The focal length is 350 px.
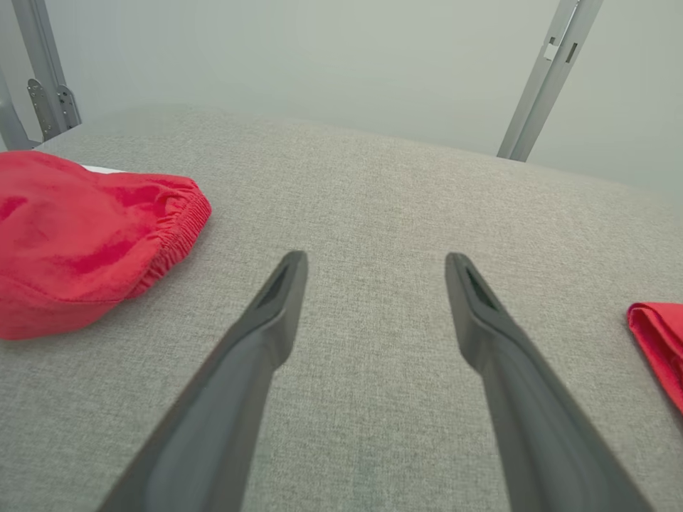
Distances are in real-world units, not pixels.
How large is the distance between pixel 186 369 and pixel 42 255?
86mm

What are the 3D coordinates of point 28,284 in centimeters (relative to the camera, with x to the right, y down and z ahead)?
(-13.8, 1.3, 15.6)

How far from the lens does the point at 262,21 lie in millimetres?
648

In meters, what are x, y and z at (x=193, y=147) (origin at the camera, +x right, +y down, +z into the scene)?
(-0.147, -0.108, 0.348)

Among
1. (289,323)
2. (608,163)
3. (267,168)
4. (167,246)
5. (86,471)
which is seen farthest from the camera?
(608,163)

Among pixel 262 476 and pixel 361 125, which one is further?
pixel 361 125

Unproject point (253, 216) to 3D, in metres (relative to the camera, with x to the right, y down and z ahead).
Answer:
(-0.067, -0.031, 0.271)

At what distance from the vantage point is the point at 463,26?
606 millimetres

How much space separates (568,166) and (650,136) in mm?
168

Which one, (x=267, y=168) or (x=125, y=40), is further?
(x=125, y=40)

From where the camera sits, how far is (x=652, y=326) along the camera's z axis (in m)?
0.217

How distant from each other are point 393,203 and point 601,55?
0.638 metres

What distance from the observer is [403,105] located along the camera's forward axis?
0.709m

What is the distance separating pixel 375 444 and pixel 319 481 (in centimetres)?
3.0

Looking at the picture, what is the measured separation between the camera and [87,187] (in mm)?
233

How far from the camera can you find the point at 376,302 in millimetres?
223

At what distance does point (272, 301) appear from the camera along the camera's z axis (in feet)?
0.284

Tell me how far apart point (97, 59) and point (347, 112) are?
0.542 m

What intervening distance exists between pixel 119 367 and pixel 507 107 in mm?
769

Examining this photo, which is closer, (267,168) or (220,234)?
(220,234)

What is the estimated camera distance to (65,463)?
151 mm

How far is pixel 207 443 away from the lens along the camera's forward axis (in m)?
0.060

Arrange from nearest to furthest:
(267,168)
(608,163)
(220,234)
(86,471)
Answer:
(86,471), (220,234), (267,168), (608,163)
